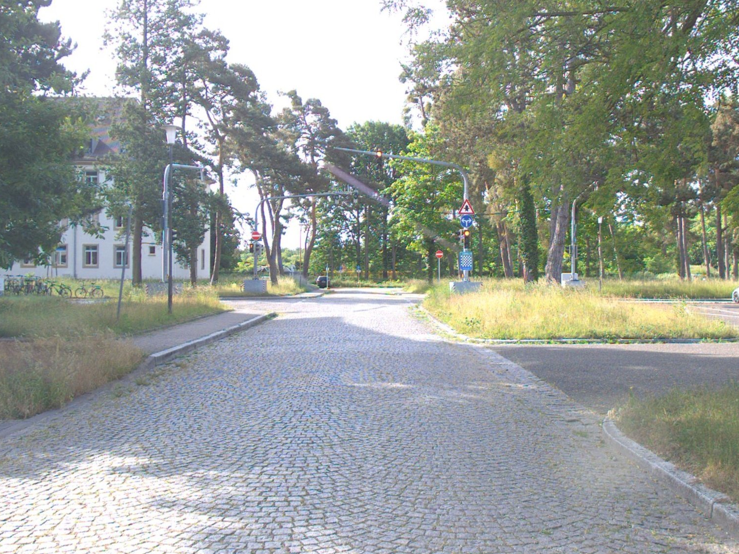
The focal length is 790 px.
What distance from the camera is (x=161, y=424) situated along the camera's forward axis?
27.5ft

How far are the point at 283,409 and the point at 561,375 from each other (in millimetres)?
5118

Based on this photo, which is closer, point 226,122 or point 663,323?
point 663,323

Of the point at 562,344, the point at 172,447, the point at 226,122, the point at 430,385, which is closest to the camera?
the point at 172,447

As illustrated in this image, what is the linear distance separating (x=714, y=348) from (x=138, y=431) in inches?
493

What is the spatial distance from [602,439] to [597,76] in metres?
3.61

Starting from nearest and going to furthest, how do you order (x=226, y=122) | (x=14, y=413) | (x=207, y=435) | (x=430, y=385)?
1. (x=207, y=435)
2. (x=14, y=413)
3. (x=430, y=385)
4. (x=226, y=122)

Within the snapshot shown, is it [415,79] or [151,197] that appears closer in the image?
[415,79]

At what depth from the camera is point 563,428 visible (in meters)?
8.30

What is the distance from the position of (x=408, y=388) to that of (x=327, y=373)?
1.90 m

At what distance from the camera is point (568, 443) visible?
7.56 meters

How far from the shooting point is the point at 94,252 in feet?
257

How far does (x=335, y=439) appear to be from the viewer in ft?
23.8

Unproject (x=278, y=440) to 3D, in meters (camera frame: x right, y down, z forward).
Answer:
(-0.84, 1.44, 7.39)

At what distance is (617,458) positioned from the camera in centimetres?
695

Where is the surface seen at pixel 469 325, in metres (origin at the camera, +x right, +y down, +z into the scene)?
(2.68, 1.23, 21.15)

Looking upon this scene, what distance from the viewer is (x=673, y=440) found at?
6.75m

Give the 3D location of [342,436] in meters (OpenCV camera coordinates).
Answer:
(-0.25, 1.42, 7.45)

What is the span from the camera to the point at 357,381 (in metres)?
11.3

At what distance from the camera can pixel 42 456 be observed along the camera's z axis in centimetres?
712

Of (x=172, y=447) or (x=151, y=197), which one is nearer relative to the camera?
(x=172, y=447)

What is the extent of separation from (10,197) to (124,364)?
3.39 meters

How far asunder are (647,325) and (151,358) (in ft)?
38.7
